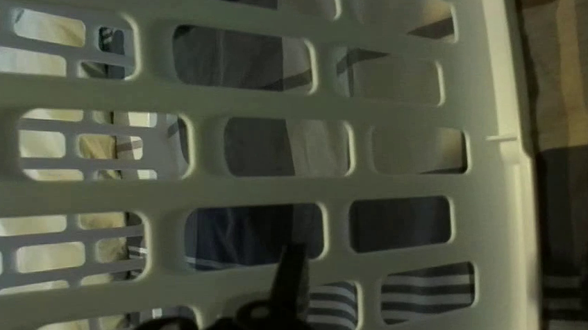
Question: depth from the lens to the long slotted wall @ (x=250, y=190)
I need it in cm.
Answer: approximately 19.6 cm

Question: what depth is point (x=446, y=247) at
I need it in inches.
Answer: approximately 9.5 in

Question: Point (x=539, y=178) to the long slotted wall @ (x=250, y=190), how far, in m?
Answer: approximately 0.148 m

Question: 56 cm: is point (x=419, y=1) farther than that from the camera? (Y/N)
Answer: N

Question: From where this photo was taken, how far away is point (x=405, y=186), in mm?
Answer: approximately 233 mm

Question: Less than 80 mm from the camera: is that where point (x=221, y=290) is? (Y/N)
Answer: N

